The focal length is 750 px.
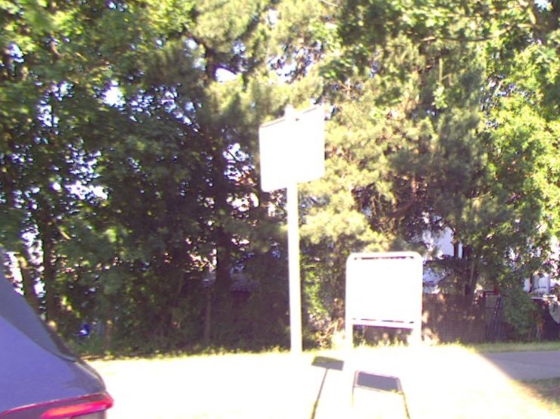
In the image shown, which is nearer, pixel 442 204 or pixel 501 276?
pixel 442 204

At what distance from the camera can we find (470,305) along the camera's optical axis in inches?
1066

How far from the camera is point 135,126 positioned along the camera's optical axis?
49.6 ft

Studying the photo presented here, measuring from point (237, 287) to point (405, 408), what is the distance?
1751cm

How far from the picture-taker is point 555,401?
846 centimetres

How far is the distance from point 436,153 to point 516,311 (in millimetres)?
6375

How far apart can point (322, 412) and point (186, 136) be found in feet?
32.2

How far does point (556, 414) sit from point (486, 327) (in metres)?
24.4

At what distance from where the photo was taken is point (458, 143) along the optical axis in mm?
20139

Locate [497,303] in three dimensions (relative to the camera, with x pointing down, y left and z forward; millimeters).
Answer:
(3546, -8570, 28881)

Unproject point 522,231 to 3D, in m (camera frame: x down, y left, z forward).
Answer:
(0.63, -7.62, 23.19)

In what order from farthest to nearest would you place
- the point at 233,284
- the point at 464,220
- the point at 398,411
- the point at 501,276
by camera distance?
the point at 233,284 → the point at 501,276 → the point at 464,220 → the point at 398,411

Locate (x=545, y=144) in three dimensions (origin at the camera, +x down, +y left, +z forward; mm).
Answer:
(-2023, -8582, 23958)

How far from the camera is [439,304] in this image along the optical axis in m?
26.1

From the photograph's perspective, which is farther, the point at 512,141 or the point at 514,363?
the point at 512,141

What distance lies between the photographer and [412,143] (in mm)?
21033

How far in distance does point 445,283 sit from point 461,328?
407cm

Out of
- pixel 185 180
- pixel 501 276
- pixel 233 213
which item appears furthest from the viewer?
pixel 501 276

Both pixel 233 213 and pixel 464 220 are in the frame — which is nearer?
pixel 233 213

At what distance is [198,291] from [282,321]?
9.96ft

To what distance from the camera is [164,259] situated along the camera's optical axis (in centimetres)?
1904

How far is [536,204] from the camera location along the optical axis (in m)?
24.0

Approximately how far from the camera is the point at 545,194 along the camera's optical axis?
23.6m
